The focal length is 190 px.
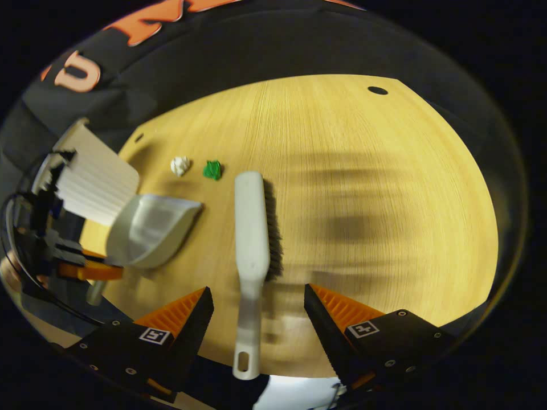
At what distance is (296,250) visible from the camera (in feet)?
0.698

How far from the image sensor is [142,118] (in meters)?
0.519

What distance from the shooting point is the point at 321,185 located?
0.239 meters

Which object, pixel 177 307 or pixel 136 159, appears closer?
pixel 177 307

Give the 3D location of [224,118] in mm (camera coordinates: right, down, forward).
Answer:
(-109, -237, 380)

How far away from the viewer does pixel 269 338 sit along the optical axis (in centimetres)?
16.8

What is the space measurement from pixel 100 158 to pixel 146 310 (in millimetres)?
349

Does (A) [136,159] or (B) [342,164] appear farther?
(A) [136,159]

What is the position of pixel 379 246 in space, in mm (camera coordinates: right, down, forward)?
(127, 54, 186)

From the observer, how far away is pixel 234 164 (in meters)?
0.299

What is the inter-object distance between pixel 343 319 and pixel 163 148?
1.752 feet

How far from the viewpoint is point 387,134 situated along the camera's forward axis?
0.245 meters

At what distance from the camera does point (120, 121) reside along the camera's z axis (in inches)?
19.11

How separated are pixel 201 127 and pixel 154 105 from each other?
0.328m

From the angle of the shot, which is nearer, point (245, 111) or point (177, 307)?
point (177, 307)

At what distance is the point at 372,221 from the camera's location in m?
0.201

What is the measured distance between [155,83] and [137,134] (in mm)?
296

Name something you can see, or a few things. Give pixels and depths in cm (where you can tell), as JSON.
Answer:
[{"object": "desk", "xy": [368, 188], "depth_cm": 22.0}, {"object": "bin", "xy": [93, 179]}, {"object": "dustpan", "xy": [150, 228]}, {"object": "broom", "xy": [252, 228]}]
